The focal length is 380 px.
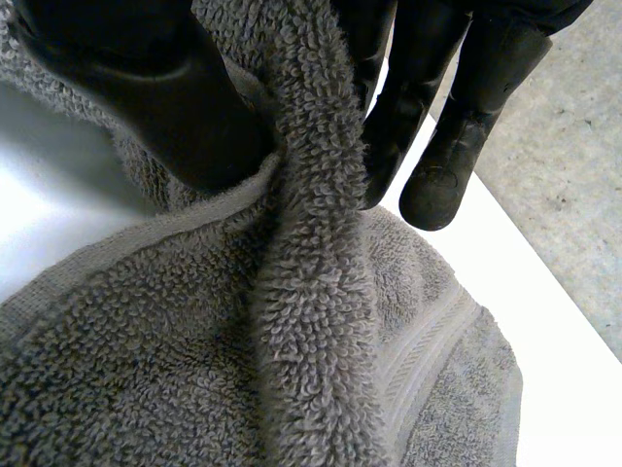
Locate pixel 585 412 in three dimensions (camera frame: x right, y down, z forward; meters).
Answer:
(0.265, 0.173, 0.361)

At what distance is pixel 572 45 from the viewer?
1.843 ft

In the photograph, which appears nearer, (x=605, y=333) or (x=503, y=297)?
(x=503, y=297)

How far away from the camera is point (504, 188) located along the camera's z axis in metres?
0.637

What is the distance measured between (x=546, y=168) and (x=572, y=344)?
0.280m

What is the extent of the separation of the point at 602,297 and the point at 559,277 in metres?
0.060

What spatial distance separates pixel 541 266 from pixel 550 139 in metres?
0.197

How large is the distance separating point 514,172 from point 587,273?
189 millimetres

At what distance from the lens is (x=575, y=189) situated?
0.575 metres

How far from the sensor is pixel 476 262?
39.2 cm

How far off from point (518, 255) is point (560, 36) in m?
0.341

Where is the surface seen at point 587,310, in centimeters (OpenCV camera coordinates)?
(42.8, 12.3, 58.0)

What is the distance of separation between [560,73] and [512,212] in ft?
0.722

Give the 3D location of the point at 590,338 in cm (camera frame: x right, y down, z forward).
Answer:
(39.3, 15.0, 52.7)

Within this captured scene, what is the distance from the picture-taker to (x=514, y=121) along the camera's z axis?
61.9cm

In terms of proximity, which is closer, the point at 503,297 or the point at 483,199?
the point at 503,297

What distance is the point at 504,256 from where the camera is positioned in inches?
18.90

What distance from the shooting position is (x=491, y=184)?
0.649 meters

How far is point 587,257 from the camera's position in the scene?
0.574 m

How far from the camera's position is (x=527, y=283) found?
0.476 meters
